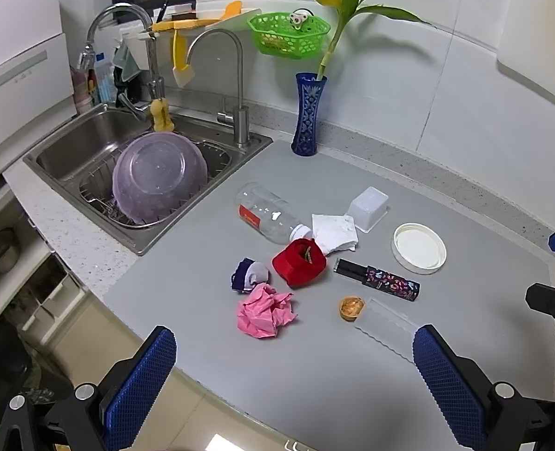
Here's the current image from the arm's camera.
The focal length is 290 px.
Input: closer one? the sink at (106, 144) / the blue vase at (307, 121)
Output: the blue vase
Input: Is the grey counter at (338, 390) nearer the camera than the spot at (174, 315), or is it the reverse?
Output: the grey counter at (338, 390)
Input: The crumpled pink paper at (265, 315) and the patterned black tube at (379, 280): which of them is farther from the lens?
Output: the patterned black tube
Input: how far away is the nut shell at (352, 306) from the camera in this shot
Output: approximately 35.2cm
Input: Tell me how far it is between the crumpled pink paper at (265, 315) and the grey counter at (338, 390).
Output: approximately 12.3cm
Input: What depth does the camera see the white tissue at (333, 233) at?
Output: approximately 42.3cm
